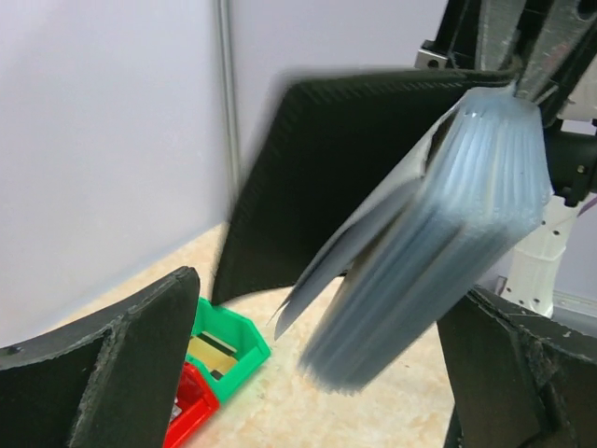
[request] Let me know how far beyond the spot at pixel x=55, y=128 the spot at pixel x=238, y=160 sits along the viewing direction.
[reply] 424 mm
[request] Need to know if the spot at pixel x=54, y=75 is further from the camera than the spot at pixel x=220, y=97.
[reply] Nope
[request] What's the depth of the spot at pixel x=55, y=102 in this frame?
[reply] 700 mm
